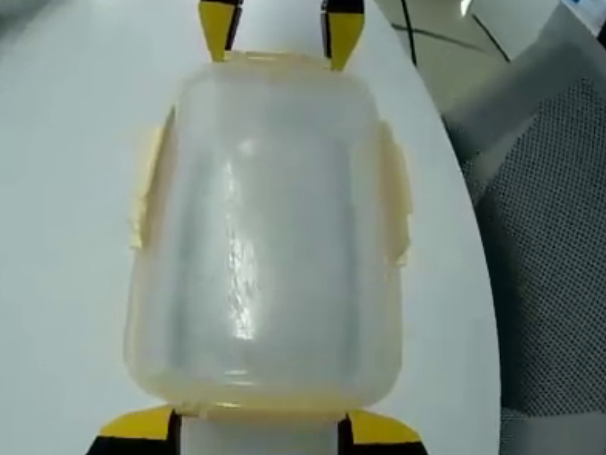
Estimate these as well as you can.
Which of the spot at (88, 386) or the spot at (53, 256) is the shorter distance from the camera? the spot at (88, 386)
Let me check the distance from the container at pixel (267, 249) to the spot at (403, 323). Roughly is fine. Say it as you would aloud. four inches
What distance separates the spot at (88, 386) from the spot at (213, 256)? Roughly is fine. Say it as you would aloud. five inches
What's the depth to the container at pixel (267, 249)? Roughly is fine. Say it as you would aloud. seven inches
Measure the spot at (230, 207) to the spot at (25, 272), straight line. Roughly is fine. Say it as you would aloud. seven inches
what depth is the spot at (403, 323) at
Roughly is fine. Say it as you would aloud. eight inches
I'd like the distance from the camera to the spot at (377, 374). Roughly is fine. Say it as you would aloud. seven inches
Estimate the distance from the camera to the spot at (213, 256). Roughly is fine. Say it as you would aloud. seven inches
